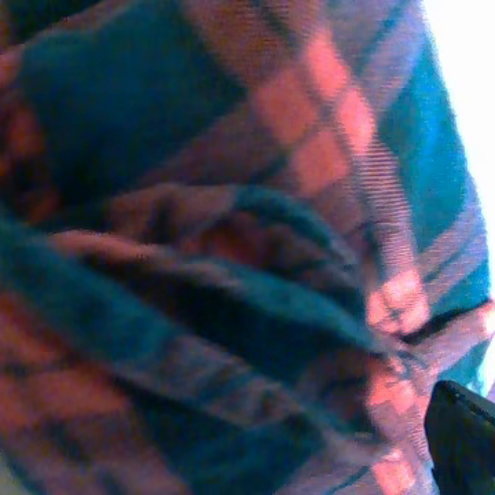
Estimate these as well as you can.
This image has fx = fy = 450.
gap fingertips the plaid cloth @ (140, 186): 0.048 metres.
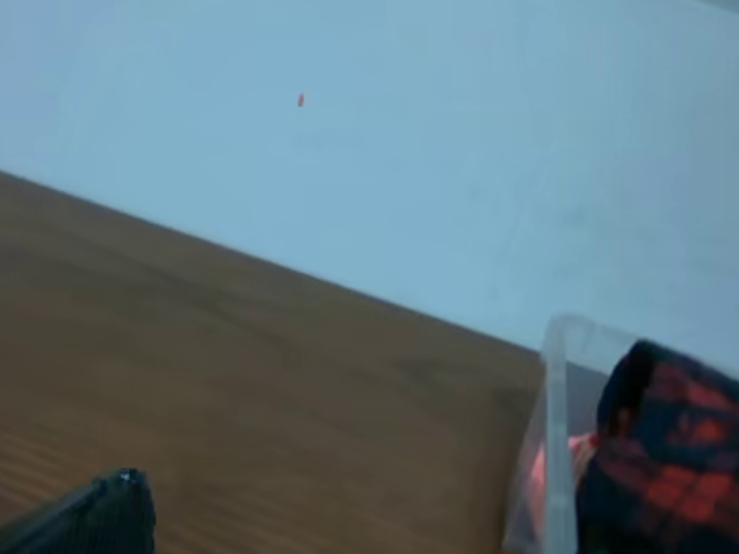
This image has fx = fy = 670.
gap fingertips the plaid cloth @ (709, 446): 0.267 metres.
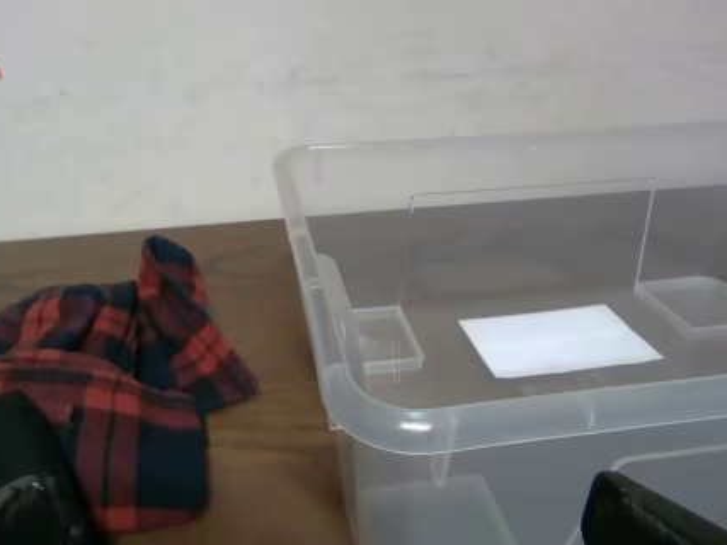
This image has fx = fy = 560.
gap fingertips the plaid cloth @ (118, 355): 0.269 metres.
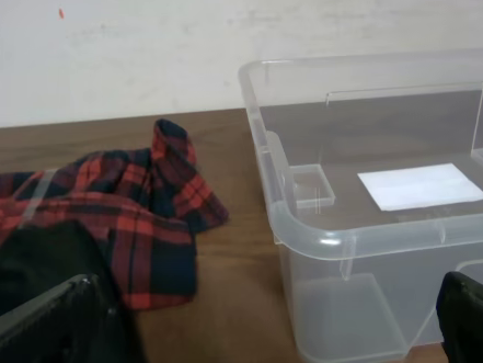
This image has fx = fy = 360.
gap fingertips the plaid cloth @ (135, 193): 0.268 metres.
